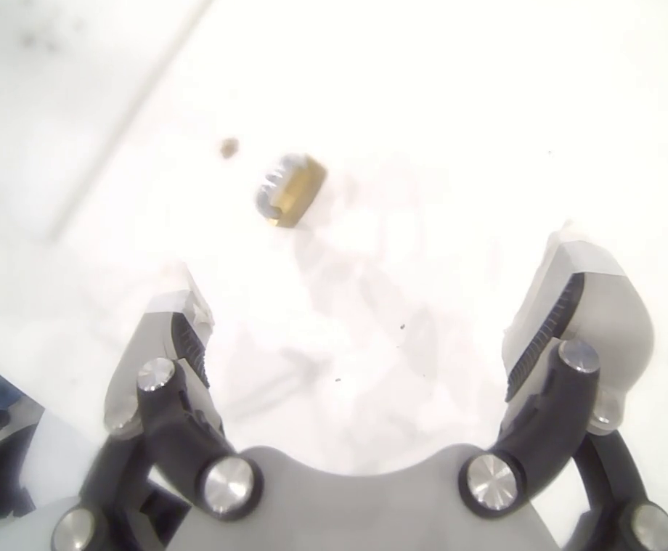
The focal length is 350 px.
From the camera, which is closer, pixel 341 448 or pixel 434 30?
pixel 434 30

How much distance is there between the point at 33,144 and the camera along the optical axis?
261 mm

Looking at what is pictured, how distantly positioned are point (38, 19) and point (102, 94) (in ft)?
0.284

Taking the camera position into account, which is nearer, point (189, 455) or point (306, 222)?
point (189, 455)

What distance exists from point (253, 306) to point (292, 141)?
0.113 m

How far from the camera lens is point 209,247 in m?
0.246

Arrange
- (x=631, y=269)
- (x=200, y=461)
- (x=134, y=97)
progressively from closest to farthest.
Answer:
1. (x=200, y=461)
2. (x=631, y=269)
3. (x=134, y=97)

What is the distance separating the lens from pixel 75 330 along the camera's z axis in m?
0.273

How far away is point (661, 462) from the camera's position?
8.06 inches

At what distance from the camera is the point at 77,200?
0.852ft

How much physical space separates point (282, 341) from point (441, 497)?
0.634ft

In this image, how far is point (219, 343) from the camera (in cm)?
25.2

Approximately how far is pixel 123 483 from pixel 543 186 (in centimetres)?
23.5

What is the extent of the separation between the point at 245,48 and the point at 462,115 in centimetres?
15.1

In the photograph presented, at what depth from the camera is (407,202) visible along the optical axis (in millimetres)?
218

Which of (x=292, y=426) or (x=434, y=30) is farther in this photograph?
(x=292, y=426)

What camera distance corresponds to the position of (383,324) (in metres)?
0.230

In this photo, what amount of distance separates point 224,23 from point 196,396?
24.5 centimetres

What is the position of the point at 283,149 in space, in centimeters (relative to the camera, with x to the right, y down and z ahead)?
(-3.4, -8.3, 22.9)

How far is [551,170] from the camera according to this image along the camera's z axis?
19.9 cm

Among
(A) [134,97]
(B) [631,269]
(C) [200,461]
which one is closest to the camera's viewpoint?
(C) [200,461]

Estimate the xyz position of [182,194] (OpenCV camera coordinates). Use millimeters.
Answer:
(-104, -56, 245)

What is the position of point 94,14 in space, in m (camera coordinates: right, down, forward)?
(-0.174, -0.187, 0.242)
